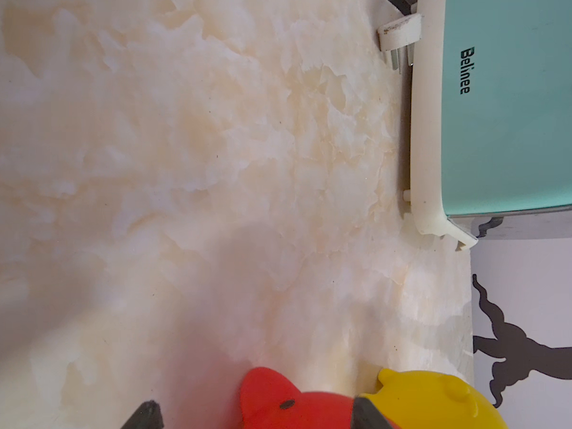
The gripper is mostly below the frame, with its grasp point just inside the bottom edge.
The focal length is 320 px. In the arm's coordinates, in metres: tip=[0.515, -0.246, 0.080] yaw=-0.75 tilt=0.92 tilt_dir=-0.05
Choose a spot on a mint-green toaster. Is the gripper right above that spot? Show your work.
Mint-green toaster: pixel (558, 58)
Going straight down, the gripper lands at: (152, 370)
Offset right in the picture: about 0.296 m
Offset up in the picture: about 0.203 m
Picture right, in the arm's axes = (cos(yaw), sin(yaw)) = (cos(-0.75), sin(-0.75)) = (0.732, -0.682)
Picture up, in the arm's axes = (-sin(yaw), cos(yaw)) = (0.682, 0.732)
Move = offset right * picture right + offset up * picture up = 0.296 * (0.732, -0.682) + 0.203 * (0.682, 0.732) = (0.355, -0.053) m
Target = tip + move = (0.515, -0.246) + (0.355, -0.053) = (0.870, -0.299) m
Distance to move = sqrt(0.355^2 + (-0.053)^2) = 0.359 m
Lined up (within 0.02 m)? 0.359 >= 0.02, so no
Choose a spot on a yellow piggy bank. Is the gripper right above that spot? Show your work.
Yellow piggy bank: pixel (456, 427)
Going straight down, the gripper lands at: (152, 370)
Offset right in the picture: about 0.192 m
Offset up in the picture: about -0.063 m
Picture right, in the arm's axes = (cos(yaw), sin(yaw)) = (cos(-0.75), sin(-0.75)) = (0.732, -0.682)
Picture up, in the arm's axes = (-sin(yaw), cos(yaw)) = (0.682, 0.732)
Move = offset right * picture right + offset up * picture up = 0.192 * (0.732, -0.682) + (-0.063) * (0.682, 0.732) = (0.098, -0.177) m
Target = tip + move = (0.515, -0.246) + (0.098, -0.177) = (0.613, -0.423) m
Distance to move = sqrt(0.098^2 + (-0.177)^2) = 0.202 m
Lined up (within 0.02 m)? 0.202 >= 0.02, so no
